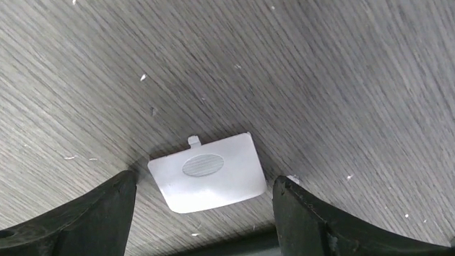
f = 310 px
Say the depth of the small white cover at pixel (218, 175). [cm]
14
